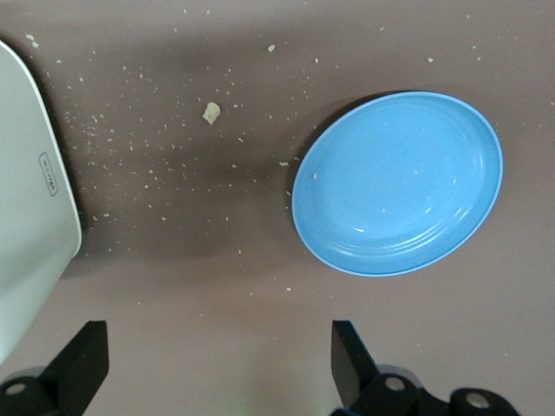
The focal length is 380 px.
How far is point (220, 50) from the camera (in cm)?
31.5
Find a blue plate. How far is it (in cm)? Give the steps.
Position in the image: (396, 183)
Endpoints: (298, 233), (495, 135)
Size in the image = sqrt((495 - 298)^2 + (233 - 135)^2) = 220 px
Physical size: about 19.9 cm
Depth = focal length * physical size / size in the image = 380 * 19.9 / 220 = 34.4 cm
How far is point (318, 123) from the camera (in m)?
0.349
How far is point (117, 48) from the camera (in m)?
0.312
